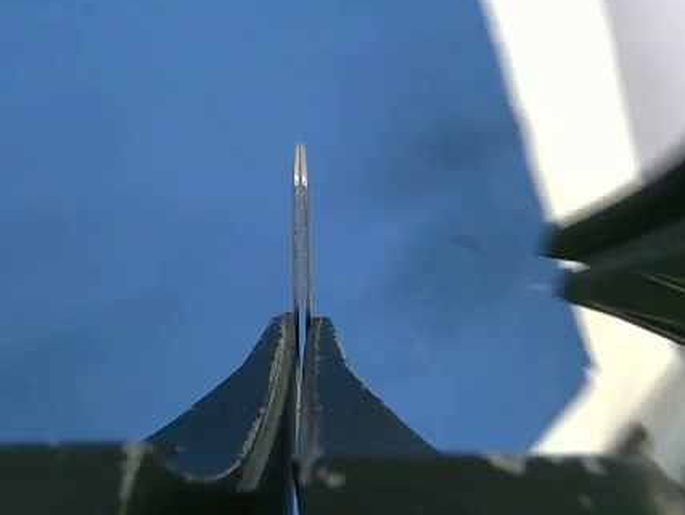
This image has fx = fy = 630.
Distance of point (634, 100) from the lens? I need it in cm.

Approximately 77.7 centimeters.

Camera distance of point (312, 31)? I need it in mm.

It's about 413 millimeters away.

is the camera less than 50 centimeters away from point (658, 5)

no

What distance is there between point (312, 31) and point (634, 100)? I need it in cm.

Straight line: 52.6 centimeters.

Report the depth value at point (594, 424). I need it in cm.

Estimated at 63.5 centimeters.

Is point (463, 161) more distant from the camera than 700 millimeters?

no

